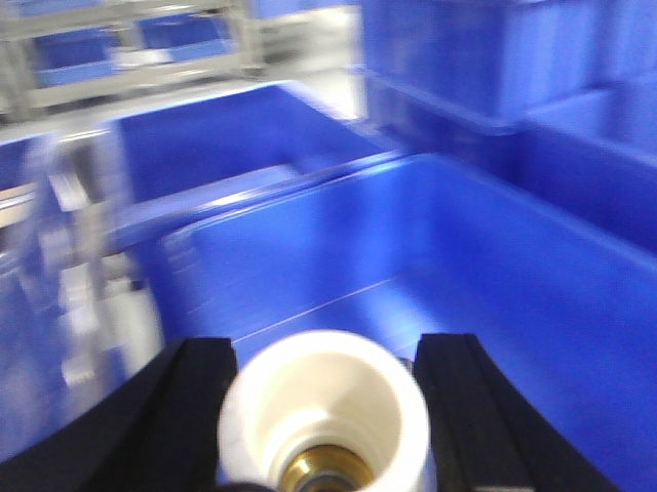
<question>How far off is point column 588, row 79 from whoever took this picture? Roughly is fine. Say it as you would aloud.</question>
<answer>Twenty-seven inches.</answer>
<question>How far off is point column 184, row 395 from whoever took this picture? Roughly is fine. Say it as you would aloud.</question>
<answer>Four inches.</answer>
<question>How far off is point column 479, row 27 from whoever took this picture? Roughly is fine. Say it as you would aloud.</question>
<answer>Twenty-six inches.</answer>
